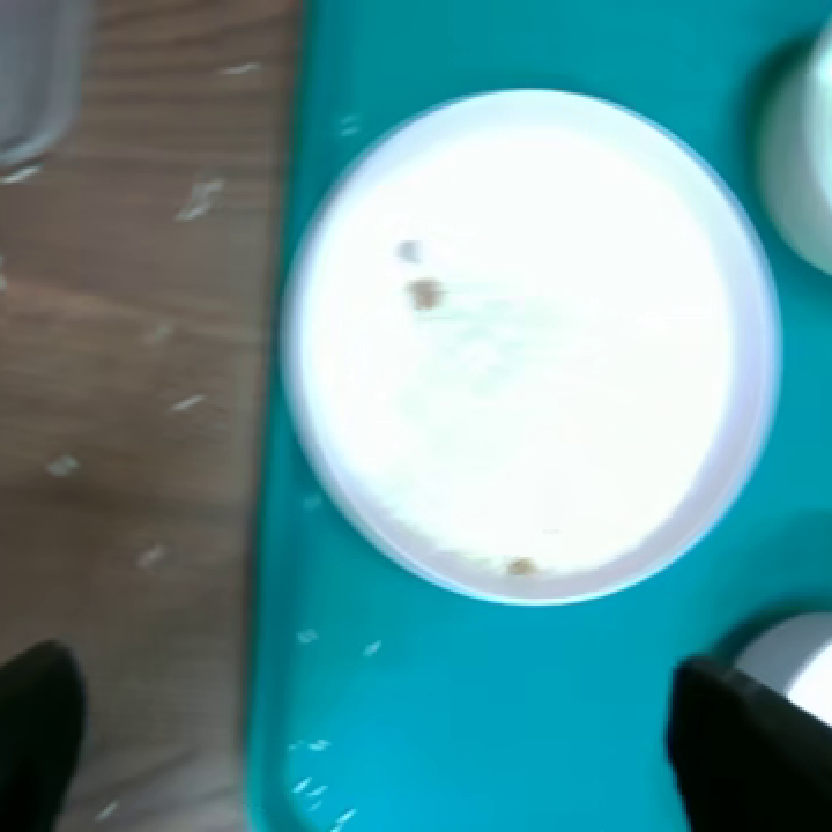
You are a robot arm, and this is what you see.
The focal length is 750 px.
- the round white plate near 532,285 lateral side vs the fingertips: Right.
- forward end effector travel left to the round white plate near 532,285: 0.208 m.
